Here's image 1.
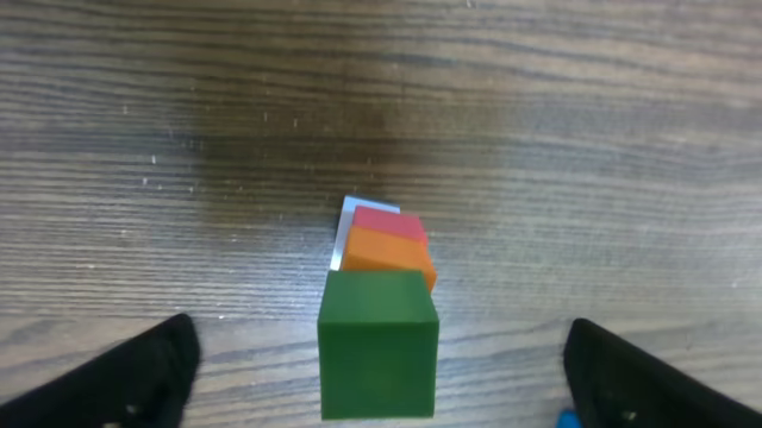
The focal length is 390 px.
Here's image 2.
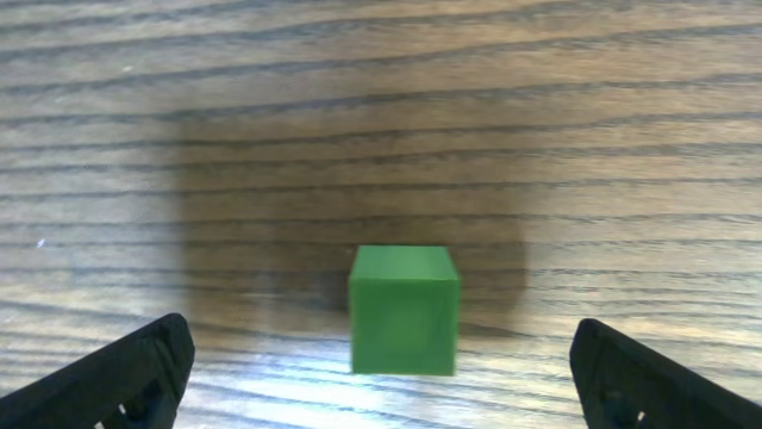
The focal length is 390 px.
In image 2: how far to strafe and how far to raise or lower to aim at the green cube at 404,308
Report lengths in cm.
0.6 centimetres right and 0.9 centimetres up
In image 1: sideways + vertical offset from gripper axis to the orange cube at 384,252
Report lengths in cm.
0.1 centimetres right and 0.8 centimetres up
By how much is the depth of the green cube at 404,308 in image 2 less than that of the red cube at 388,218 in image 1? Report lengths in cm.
5.5 centimetres
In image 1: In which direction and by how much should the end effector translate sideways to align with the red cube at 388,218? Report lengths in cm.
0.2 centimetres right
